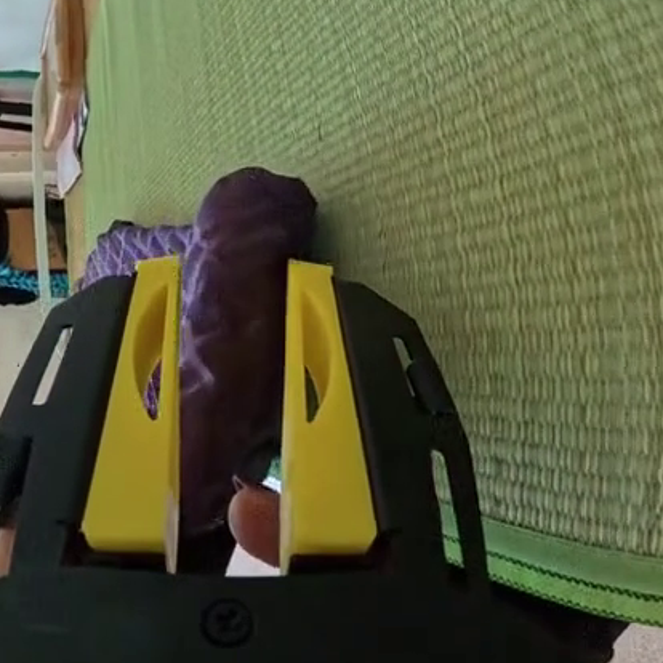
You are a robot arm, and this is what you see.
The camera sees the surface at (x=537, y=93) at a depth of 18.5 cm.
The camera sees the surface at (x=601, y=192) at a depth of 17.2 cm.
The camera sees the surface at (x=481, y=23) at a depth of 19.7 cm.
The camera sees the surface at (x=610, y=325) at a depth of 17.8 cm.
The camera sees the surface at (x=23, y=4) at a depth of 104.8 cm.
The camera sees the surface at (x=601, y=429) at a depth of 18.5 cm.
